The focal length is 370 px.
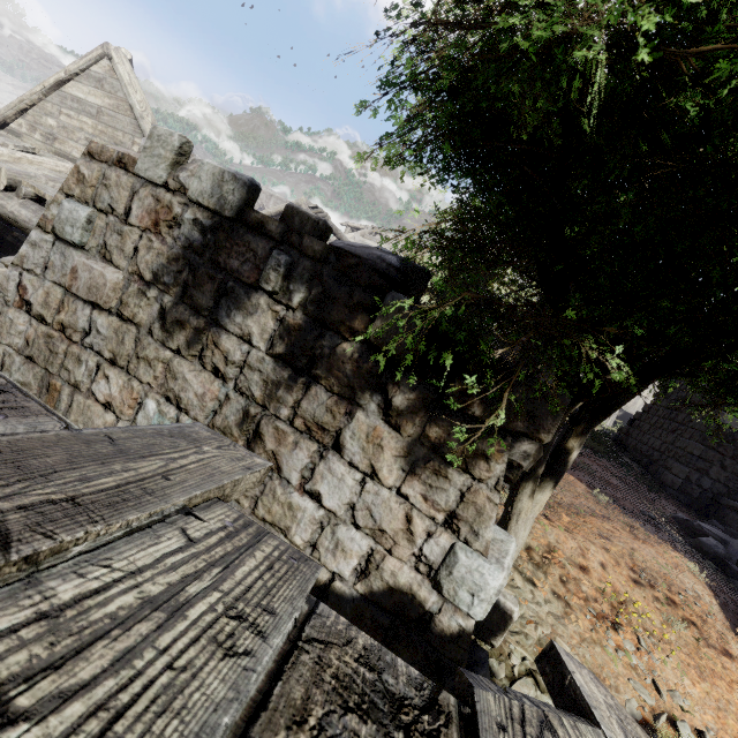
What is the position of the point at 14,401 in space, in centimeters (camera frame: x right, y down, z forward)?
(-118, 11, 123)

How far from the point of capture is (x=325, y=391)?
112 inches

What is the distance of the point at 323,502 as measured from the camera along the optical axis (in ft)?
9.48

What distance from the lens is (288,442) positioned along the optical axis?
116 inches

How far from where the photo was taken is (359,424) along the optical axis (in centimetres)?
278

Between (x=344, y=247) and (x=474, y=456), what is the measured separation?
71.8 inches

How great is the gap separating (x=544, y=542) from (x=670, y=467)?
11.3 m

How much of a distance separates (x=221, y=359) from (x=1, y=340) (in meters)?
2.65

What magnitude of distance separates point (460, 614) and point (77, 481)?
257 cm

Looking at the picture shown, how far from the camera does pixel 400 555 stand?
2.72m

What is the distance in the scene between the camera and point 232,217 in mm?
2994

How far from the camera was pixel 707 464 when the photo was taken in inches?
470

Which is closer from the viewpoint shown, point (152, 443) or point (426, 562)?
point (152, 443)

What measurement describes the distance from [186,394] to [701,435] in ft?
50.7

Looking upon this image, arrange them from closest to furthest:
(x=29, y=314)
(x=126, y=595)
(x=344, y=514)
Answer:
(x=126, y=595) < (x=344, y=514) < (x=29, y=314)

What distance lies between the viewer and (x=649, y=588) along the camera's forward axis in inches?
201

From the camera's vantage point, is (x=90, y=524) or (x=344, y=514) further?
(x=344, y=514)

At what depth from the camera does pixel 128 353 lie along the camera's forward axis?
3.37 m

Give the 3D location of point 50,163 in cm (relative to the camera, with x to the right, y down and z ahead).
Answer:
(-761, -492, 881)

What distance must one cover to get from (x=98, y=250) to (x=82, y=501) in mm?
3372

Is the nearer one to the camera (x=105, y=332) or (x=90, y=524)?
(x=90, y=524)

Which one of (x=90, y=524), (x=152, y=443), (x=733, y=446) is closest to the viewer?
(x=90, y=524)

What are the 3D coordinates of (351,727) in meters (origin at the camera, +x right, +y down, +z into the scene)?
(-0.04, 0.77, 0.79)
